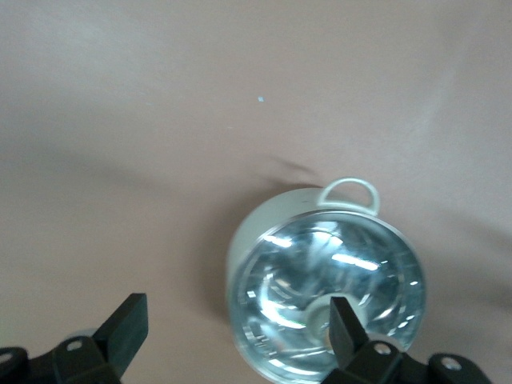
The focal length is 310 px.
| the pale grey loop handle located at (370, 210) offset left or right of the gripper | Right: 141 millimeters. |
| the pale grey loop handle along-axis offset from fingertips | 202 millimeters. |
| wrist image vertical delta from the gripper axis to the pale grey loop handle | Up: 28 millimeters. |
